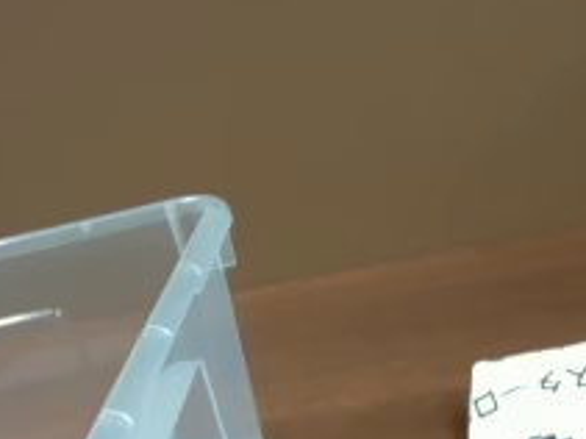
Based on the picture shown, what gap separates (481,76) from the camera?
57.5 cm

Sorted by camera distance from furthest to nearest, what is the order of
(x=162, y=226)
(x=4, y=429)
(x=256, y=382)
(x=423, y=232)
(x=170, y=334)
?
(x=423, y=232), (x=256, y=382), (x=4, y=429), (x=162, y=226), (x=170, y=334)

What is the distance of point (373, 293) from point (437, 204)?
0.08 meters

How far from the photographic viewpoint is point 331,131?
23.81 inches

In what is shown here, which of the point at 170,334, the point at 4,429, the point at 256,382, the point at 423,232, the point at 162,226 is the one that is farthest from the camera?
the point at 423,232

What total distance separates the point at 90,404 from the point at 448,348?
19.7 cm

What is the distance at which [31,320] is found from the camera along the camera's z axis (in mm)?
459

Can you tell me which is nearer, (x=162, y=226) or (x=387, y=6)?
(x=162, y=226)

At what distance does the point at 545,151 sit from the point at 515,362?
0.666 ft

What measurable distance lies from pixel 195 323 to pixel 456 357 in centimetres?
19.7

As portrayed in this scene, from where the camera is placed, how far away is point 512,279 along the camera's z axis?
56.4cm

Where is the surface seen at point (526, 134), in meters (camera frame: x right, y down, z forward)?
(0.155, -0.056, 0.589)

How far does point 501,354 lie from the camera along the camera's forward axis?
1.594 feet

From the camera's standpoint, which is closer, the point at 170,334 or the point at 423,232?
the point at 170,334

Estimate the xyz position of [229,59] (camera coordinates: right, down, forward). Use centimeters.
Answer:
(-3.9, -10.1, 59.2)

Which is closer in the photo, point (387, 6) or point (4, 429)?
point (4, 429)

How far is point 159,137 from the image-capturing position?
0.62 metres

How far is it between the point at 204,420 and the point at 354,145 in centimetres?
28.2

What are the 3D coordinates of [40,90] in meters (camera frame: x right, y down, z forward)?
(-0.164, -0.084, 0.619)

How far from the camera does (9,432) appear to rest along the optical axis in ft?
1.60

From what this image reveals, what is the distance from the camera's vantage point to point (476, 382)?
43.3 cm

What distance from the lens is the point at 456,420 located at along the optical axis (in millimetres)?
440

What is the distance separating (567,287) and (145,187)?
29.4 cm
